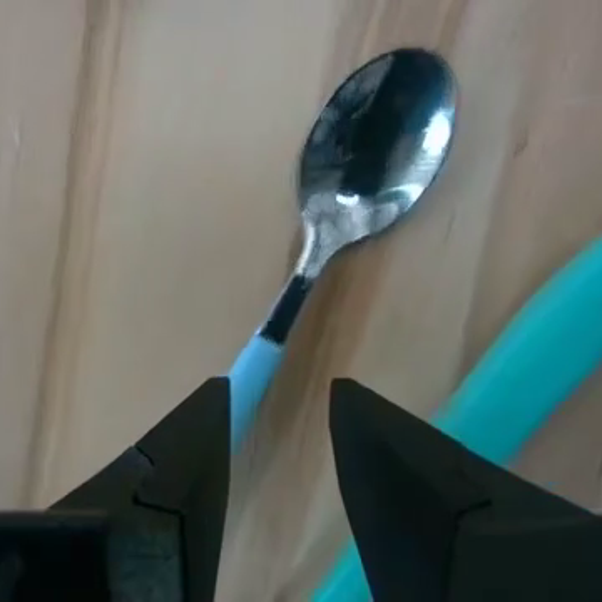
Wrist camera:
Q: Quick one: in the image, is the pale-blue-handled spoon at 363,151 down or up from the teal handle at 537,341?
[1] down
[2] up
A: 2
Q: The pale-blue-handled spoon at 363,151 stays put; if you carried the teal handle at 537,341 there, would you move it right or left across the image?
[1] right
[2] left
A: 2
